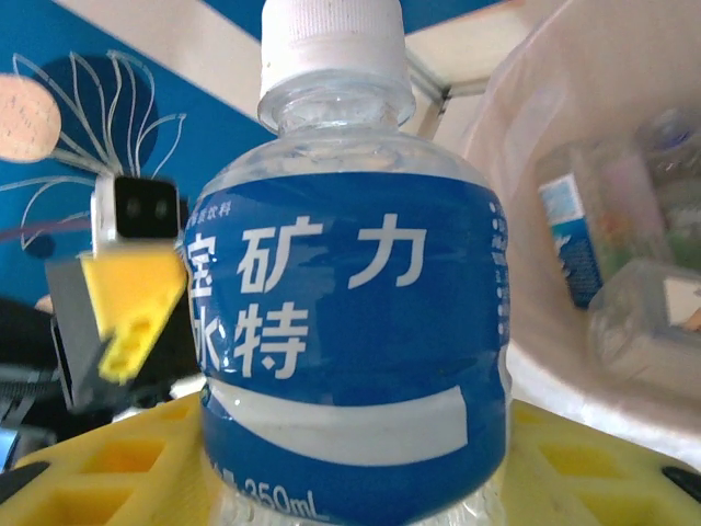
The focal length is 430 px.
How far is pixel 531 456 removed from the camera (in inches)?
2.60

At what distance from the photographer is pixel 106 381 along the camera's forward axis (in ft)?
0.602

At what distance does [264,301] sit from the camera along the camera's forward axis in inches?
2.41

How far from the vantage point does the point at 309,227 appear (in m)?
0.060

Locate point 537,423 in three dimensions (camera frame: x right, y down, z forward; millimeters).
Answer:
(34, 29, 77)

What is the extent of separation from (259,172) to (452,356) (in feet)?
0.133

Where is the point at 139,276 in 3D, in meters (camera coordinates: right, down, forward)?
(-0.082, 0.005, 0.169)

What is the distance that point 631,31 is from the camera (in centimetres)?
26.4

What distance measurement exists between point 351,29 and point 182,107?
2.043ft

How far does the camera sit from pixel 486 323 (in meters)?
0.067

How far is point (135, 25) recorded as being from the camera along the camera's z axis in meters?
0.571

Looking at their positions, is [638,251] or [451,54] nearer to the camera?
[638,251]

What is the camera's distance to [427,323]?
2.39 inches

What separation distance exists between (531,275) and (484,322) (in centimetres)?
24.4

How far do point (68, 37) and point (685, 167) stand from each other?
2.204 ft

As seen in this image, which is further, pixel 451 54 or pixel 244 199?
pixel 451 54

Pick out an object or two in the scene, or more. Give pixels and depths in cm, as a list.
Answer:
- bottle [351,329]: 5.8 cm
